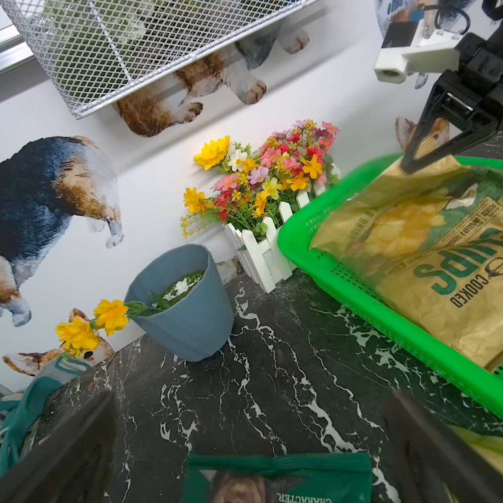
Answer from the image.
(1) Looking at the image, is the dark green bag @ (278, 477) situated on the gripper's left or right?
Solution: right
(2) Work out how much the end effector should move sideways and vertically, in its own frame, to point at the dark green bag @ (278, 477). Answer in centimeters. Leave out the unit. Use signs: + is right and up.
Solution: [2.3, -21.2]
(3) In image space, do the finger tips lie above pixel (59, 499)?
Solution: yes
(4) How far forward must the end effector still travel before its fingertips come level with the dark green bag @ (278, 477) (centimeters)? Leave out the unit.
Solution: 8.1
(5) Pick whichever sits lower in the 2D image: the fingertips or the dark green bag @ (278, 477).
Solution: the dark green bag @ (278, 477)
